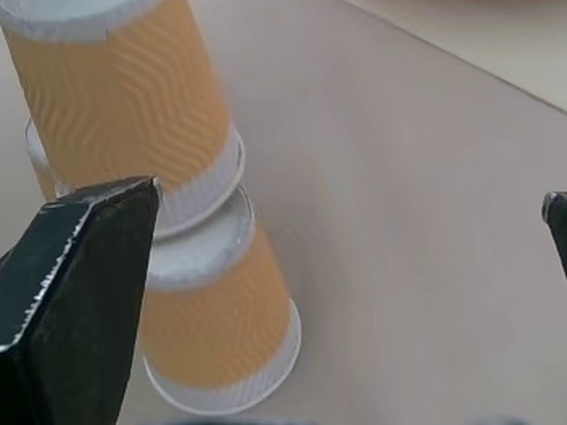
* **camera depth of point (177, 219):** 20.4 centimeters
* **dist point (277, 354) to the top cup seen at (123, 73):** 13.9 centimeters
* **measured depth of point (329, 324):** 28.4 centimeters
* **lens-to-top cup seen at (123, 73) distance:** 17.0 centimeters
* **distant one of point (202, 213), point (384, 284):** point (384, 284)
